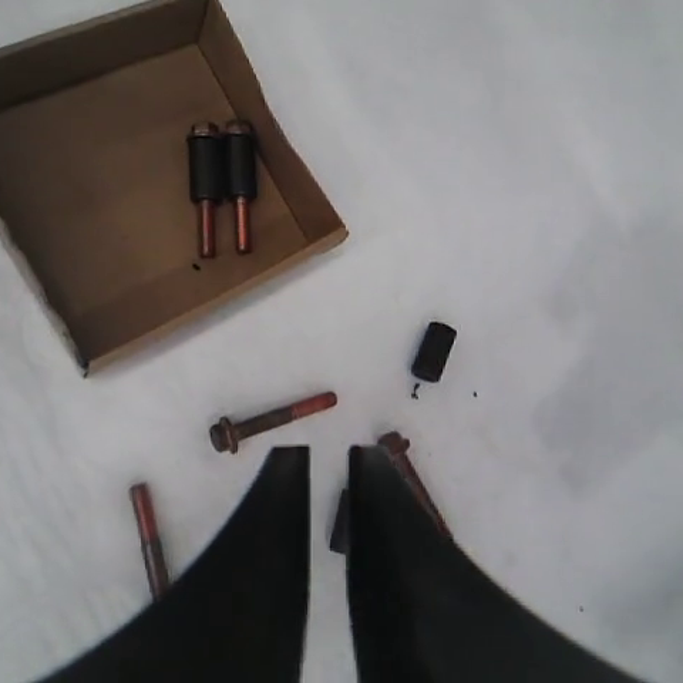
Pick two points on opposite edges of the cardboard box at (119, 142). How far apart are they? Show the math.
True size ≈ 15.8 cm
Edge pixels: (56, 30), (214, 310)
Apparent size = sqrt((214 - 56)^2 + (310 - 30)^2) = 322 px
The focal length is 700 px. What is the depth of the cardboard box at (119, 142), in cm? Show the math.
Depth = focal length * true size / apparent size = 700 * 15.8 / 322 = 34.3 cm
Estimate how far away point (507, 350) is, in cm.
46.5
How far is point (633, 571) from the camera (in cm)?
46.3
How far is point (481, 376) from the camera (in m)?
0.45
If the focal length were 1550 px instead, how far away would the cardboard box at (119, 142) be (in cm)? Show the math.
Depth = focal length * true size / apparent size = 1550 * 15.8 / 322 = 76.1 cm
